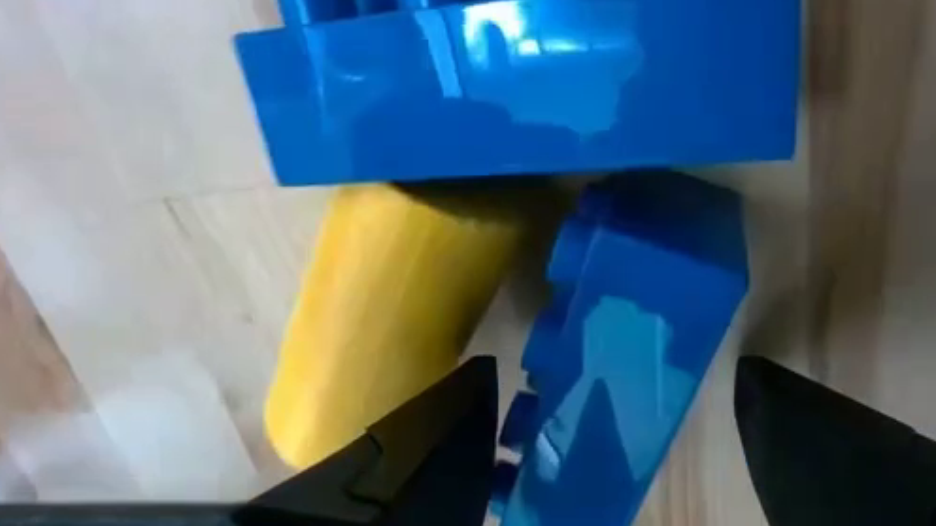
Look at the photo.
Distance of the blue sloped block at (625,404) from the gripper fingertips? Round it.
It measures 3 centimeters.
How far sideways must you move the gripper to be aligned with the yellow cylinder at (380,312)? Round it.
3 centimeters to the left, approximately.
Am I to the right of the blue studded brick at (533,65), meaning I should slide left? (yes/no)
yes
